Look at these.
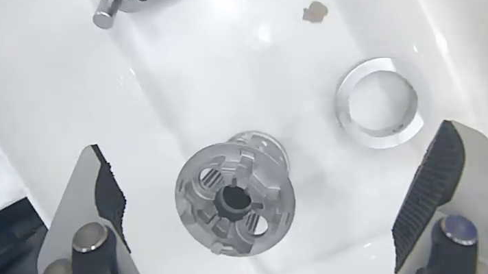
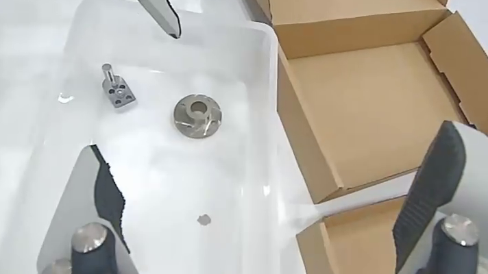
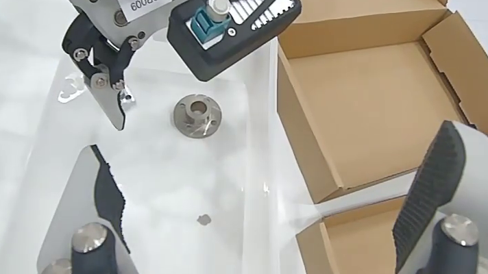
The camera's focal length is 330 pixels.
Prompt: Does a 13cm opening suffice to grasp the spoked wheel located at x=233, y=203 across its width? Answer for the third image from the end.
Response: Yes.

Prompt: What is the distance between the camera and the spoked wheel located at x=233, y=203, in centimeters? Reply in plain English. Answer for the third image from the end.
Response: 15.9cm, roughly.

